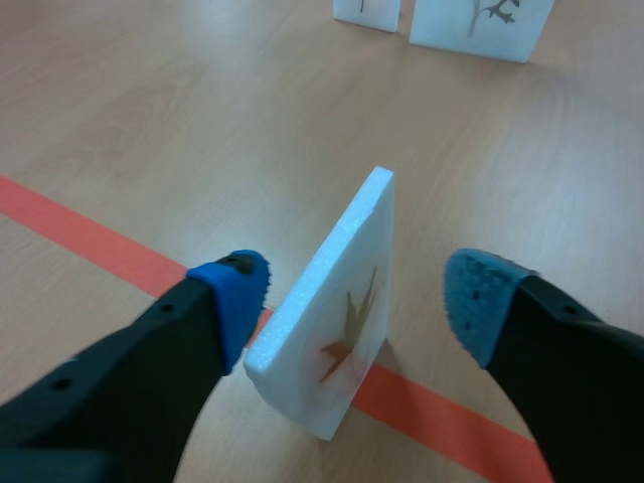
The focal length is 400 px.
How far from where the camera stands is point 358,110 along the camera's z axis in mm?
246

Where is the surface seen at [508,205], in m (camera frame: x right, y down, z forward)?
(0.093, -0.022, 0.201)

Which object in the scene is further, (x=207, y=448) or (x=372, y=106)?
(x=372, y=106)

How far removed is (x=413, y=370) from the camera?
0.156m

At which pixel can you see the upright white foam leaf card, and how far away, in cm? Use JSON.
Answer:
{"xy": [336, 332], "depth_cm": 10.4}

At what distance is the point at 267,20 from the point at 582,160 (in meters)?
0.249

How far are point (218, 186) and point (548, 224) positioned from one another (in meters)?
0.171

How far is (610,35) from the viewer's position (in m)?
0.301

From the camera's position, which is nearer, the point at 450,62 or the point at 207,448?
the point at 207,448

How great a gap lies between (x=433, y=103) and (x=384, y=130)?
43 mm

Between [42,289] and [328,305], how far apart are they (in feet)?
0.529

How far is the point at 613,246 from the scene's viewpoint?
0.185 metres

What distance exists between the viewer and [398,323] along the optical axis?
0.167m

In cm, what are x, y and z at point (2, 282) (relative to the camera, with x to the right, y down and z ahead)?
(-15.4, 1.6, 18.6)

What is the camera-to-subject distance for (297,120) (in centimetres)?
24.3

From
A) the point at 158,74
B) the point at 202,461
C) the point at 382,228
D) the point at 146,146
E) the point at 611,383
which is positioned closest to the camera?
the point at 611,383

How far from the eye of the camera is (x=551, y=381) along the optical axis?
0.090 m

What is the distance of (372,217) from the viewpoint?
10.0cm
